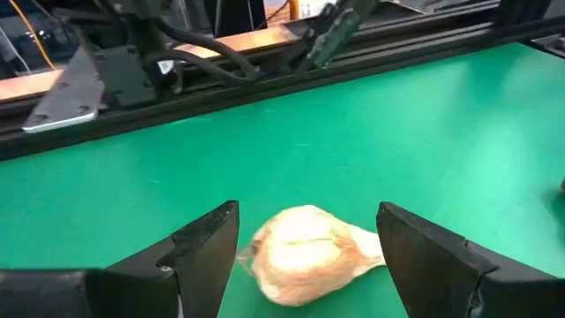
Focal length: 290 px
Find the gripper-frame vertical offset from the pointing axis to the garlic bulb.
Down 0.5 inches.
